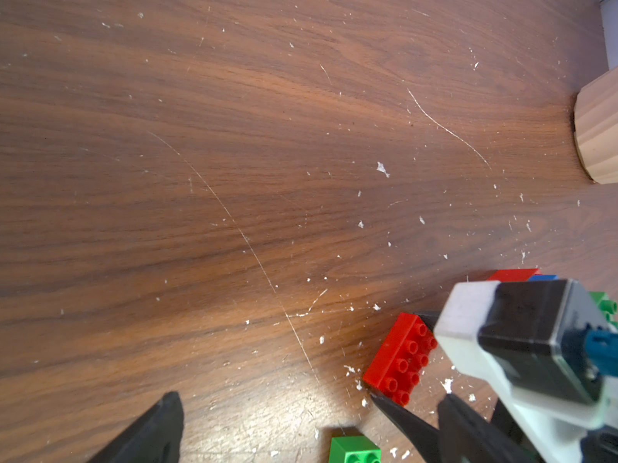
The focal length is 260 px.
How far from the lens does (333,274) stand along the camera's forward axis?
201 mm

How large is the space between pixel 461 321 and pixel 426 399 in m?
0.161

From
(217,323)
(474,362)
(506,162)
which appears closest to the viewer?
(474,362)

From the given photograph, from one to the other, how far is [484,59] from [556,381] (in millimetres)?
360

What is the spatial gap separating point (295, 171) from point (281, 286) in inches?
3.17

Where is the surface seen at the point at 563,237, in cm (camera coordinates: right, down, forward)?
(36.6, 0.8, 37.6)

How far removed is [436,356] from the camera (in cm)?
24.0

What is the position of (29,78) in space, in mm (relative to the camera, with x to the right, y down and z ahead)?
(-142, -73, 135)

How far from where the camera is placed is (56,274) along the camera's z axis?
12.9cm

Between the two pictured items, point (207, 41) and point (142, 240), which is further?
point (207, 41)

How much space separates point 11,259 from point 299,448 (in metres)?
0.195

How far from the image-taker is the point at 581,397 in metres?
0.091

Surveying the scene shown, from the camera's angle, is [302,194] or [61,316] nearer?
[61,316]

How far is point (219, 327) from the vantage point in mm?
160

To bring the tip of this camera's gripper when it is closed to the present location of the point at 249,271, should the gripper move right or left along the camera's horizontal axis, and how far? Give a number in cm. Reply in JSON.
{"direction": "left", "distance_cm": 3.9}

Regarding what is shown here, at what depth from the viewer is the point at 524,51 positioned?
0.372 metres

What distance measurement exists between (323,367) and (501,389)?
0.113 meters

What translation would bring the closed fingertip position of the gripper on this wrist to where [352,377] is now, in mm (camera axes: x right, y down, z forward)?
(34, 52, 106)

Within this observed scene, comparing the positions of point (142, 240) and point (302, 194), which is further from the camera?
point (302, 194)

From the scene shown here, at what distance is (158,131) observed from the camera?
6.23 inches

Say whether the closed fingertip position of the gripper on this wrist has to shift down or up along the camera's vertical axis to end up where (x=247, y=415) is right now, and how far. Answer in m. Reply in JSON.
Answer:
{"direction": "down", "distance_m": 0.055}

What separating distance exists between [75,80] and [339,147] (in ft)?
0.553

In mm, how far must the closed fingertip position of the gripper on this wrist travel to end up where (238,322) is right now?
86

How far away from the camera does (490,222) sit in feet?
0.985

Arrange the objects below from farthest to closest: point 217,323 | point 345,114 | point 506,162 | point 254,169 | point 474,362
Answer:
point 506,162, point 345,114, point 254,169, point 217,323, point 474,362

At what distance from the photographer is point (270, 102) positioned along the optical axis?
0.194 meters

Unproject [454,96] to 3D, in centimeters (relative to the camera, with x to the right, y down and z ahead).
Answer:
(15.9, -13.7, 29.3)
